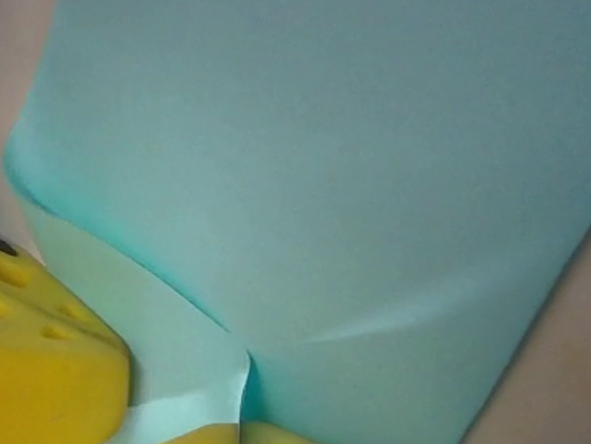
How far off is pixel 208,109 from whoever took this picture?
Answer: 3.7 inches
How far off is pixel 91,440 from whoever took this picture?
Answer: 4.0 inches
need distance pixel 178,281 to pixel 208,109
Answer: 1.1 inches
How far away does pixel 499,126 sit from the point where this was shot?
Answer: 2.8 inches
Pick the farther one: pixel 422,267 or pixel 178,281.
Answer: pixel 178,281
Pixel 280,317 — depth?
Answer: 3.5 inches
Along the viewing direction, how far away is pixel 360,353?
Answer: 3.2 inches
